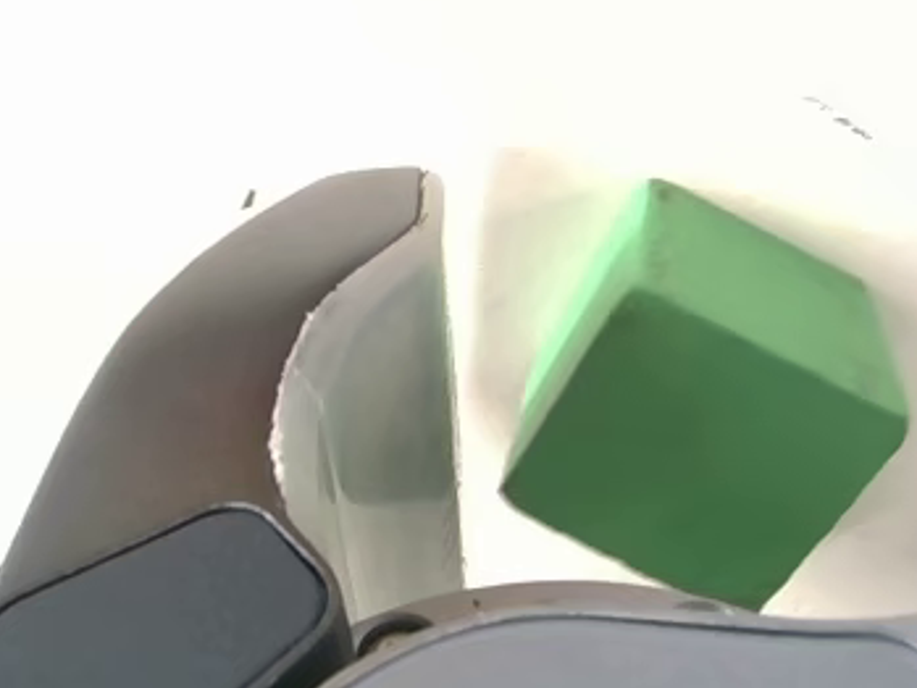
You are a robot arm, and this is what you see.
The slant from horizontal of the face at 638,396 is 1 deg.
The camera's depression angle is 59 deg.
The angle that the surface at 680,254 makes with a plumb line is 1 deg.
